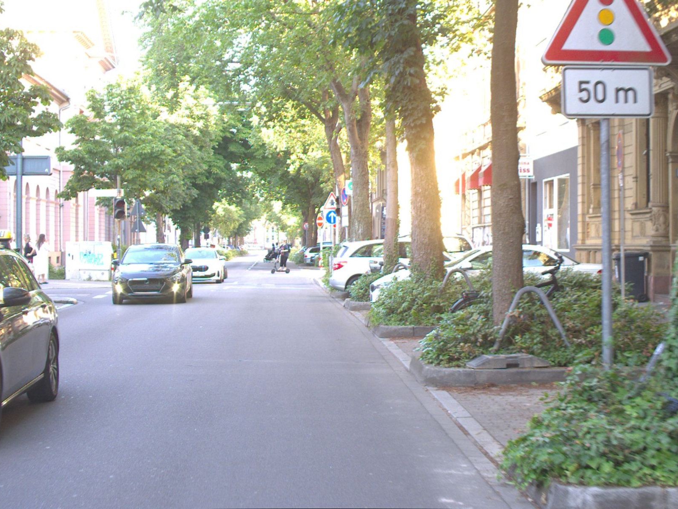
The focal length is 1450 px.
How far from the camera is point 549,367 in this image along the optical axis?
14.9 meters

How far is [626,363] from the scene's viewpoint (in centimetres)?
1537

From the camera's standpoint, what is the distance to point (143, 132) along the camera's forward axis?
5712 cm

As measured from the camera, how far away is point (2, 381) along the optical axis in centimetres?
1066

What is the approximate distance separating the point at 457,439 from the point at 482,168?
49.5 m

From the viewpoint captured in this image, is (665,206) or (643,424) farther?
(665,206)

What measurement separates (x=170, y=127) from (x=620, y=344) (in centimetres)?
5255

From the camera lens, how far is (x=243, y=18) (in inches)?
1292

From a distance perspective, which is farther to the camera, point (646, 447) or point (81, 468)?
point (81, 468)

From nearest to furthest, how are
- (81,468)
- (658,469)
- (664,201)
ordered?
(658,469), (81,468), (664,201)

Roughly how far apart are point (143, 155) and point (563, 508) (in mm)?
50483

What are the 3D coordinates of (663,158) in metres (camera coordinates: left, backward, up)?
(-7.04, -31.56, 2.07)

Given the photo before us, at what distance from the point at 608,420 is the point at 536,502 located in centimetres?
66

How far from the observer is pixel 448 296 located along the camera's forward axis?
2239cm

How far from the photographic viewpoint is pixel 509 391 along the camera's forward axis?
14.7 meters

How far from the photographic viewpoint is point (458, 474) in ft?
31.2

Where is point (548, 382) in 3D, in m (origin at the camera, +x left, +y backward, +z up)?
(-2.12, -14.75, -1.29)

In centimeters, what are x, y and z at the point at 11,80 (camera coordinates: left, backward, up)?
(648, -2866, 341)

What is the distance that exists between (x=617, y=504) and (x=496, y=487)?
1588mm

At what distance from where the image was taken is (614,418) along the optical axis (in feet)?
28.9

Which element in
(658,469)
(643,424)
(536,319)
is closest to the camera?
(658,469)

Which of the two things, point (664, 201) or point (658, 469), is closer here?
point (658, 469)

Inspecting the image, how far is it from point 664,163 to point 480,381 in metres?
18.0
